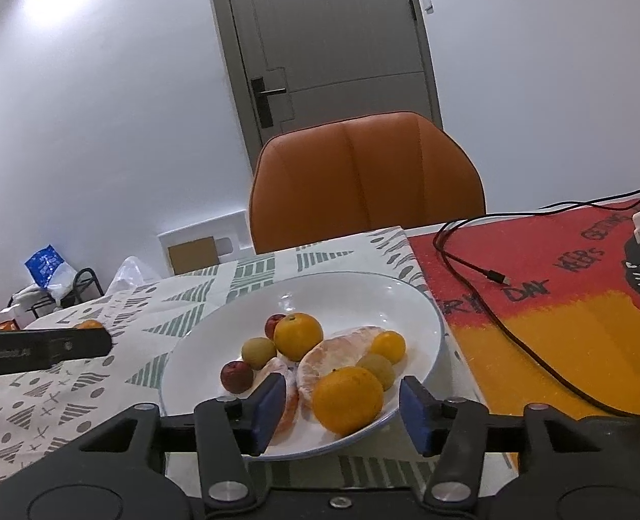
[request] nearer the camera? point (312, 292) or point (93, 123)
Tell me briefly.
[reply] Out of point (312, 292) and point (93, 123), closest to the camera is point (312, 292).
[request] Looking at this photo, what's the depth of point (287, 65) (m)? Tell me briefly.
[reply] Seen from the camera, point (287, 65) lies at a depth of 1.49 meters.
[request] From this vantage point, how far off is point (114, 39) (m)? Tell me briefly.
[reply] In camera coordinates, point (114, 39) has a depth of 1.38 meters.
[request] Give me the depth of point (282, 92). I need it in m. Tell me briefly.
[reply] Point (282, 92) appears at a camera distance of 1.53 meters.
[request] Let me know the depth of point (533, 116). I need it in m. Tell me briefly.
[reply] Point (533, 116) lies at roughly 0.87 meters from the camera.
